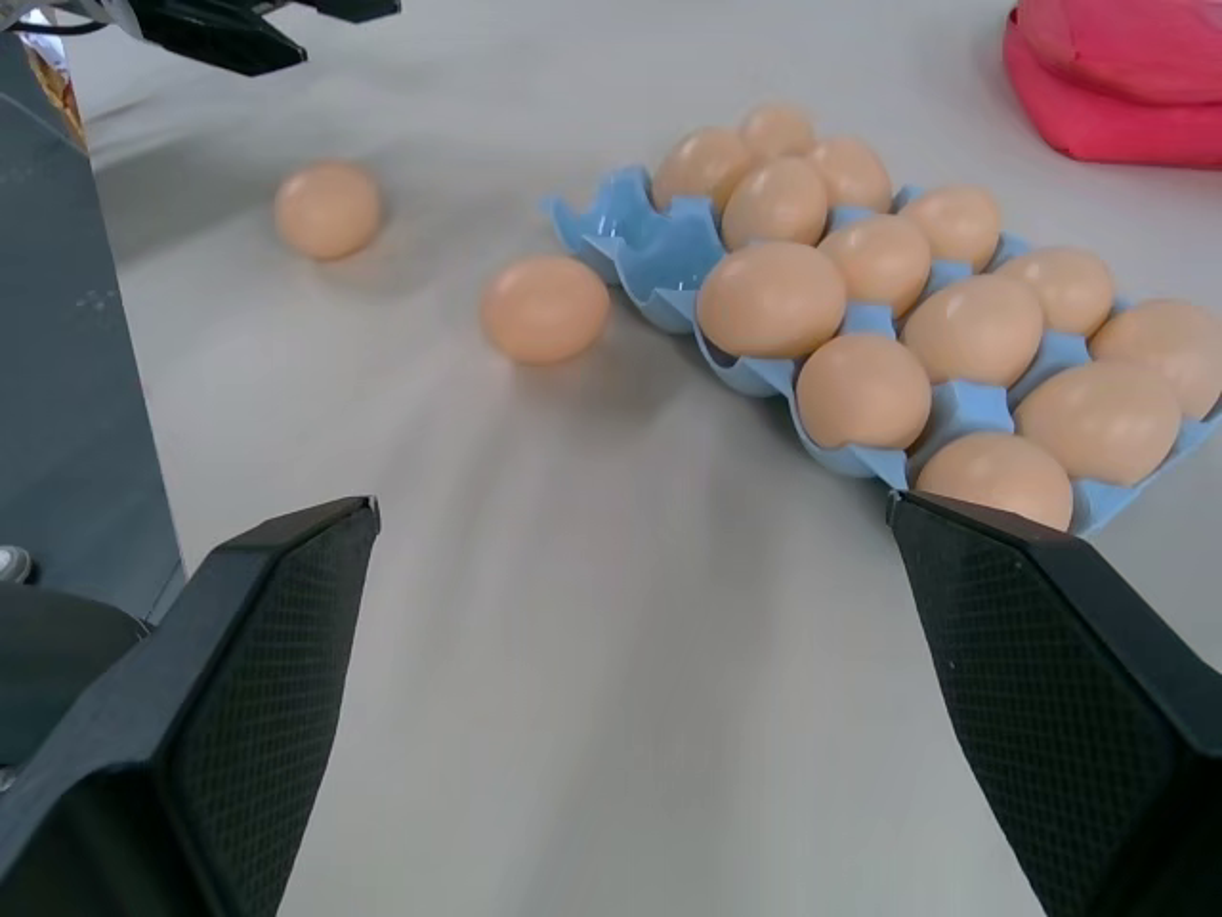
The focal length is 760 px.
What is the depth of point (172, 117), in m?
0.451
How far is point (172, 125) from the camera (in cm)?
44.5
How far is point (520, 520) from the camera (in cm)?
24.8
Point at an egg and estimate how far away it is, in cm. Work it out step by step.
Location: (863, 392)
Edges: (795, 391), (930, 391)
Apparent size = 930 − 795 = 135 px
Actual size ≈ 4.2 cm
Distance from the camera = focal length × actual size ÷ apparent size = 760 × 4.2 ÷ 135 = 23.6 cm
